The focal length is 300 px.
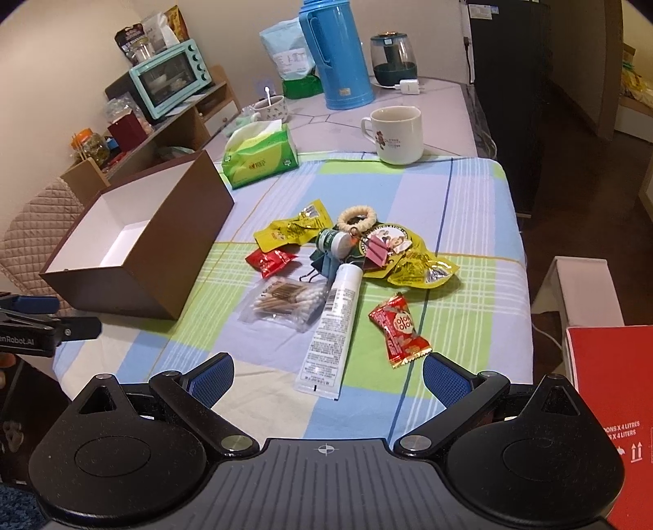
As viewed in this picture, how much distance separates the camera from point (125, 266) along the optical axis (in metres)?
0.29

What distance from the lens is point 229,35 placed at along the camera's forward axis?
1079 millimetres

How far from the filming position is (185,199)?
393mm

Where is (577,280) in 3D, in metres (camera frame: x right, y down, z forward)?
(0.744, -0.004, 0.676)

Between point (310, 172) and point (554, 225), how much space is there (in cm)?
127.7

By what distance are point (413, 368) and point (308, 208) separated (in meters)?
0.27

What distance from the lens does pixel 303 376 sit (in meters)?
0.29

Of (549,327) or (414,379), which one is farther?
(549,327)

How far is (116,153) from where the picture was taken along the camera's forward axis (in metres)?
1.00

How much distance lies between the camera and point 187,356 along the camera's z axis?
0.34 m

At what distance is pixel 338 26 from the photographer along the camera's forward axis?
516 mm

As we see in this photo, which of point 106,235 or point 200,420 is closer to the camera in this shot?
point 200,420

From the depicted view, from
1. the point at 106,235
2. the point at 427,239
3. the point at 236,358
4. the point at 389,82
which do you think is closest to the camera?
the point at 236,358

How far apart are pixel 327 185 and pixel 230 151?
20.9 centimetres

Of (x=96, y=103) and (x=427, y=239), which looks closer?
(x=427, y=239)

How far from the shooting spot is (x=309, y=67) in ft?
2.48

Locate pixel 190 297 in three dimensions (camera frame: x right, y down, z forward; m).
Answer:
(-0.191, 0.022, 0.400)

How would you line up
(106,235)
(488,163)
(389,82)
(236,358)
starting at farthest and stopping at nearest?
(389,82), (106,235), (488,163), (236,358)

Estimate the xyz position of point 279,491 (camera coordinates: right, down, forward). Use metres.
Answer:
(-0.008, 0.037, 0.044)

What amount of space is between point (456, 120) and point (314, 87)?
19.20 inches

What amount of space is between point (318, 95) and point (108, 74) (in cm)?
119.4

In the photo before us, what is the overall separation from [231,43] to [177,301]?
4.756 ft

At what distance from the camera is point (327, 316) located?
306 mm
